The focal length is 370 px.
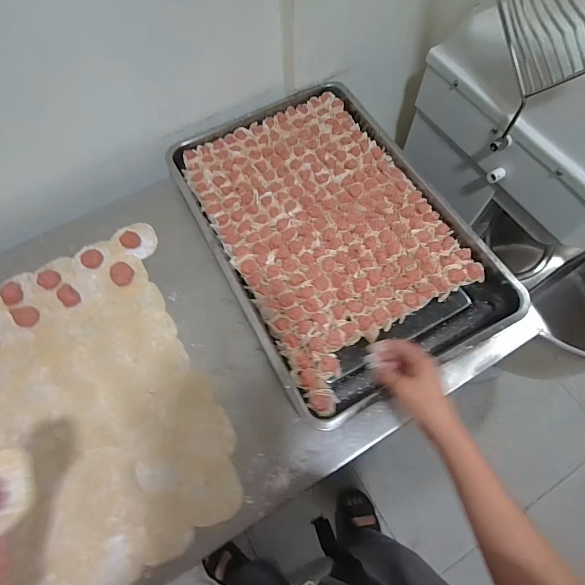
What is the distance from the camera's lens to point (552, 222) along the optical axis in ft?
2.25

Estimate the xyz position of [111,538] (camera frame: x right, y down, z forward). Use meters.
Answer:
(-0.238, 0.323, 0.481)

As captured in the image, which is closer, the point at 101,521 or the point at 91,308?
the point at 101,521

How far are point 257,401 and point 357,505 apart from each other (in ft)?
2.76

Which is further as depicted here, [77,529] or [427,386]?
[77,529]

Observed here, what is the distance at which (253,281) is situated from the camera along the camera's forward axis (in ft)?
1.94

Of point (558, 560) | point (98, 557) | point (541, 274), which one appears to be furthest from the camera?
point (541, 274)

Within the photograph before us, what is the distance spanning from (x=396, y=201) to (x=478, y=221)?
31.1 cm

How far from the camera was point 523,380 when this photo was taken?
1290 millimetres

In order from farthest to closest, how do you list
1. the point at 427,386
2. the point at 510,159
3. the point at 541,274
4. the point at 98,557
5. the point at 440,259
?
the point at 541,274
the point at 510,159
the point at 440,259
the point at 98,557
the point at 427,386

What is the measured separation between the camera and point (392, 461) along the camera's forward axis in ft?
3.92

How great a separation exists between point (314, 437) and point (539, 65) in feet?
2.15

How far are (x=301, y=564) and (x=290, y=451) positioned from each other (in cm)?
82.4

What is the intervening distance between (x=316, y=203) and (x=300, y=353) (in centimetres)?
27.4

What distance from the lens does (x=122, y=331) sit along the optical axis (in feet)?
1.95

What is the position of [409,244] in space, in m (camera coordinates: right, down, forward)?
(0.195, -0.081, 0.611)

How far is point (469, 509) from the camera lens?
0.37m

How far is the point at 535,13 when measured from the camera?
52.9 centimetres

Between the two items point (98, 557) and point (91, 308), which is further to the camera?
point (91, 308)

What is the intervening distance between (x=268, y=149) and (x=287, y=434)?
0.51 meters

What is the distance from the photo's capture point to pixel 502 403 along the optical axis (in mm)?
1278

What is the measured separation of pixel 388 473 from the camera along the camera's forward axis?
46.88 inches

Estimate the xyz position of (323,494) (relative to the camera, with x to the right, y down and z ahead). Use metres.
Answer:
(0.102, 0.665, 1.203)
